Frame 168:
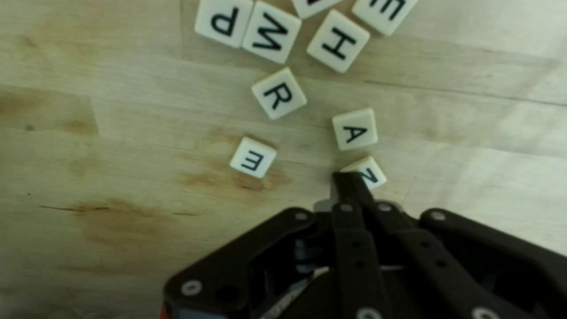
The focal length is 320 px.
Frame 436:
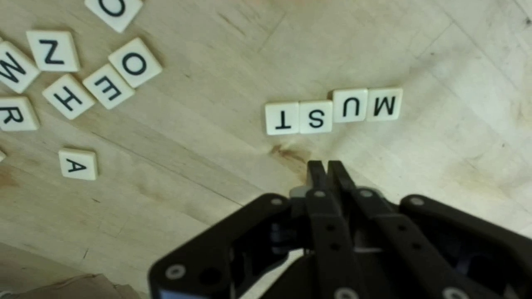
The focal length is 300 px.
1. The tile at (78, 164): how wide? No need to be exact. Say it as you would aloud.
Two centimetres
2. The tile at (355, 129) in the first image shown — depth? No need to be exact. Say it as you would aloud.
Fifteen centimetres
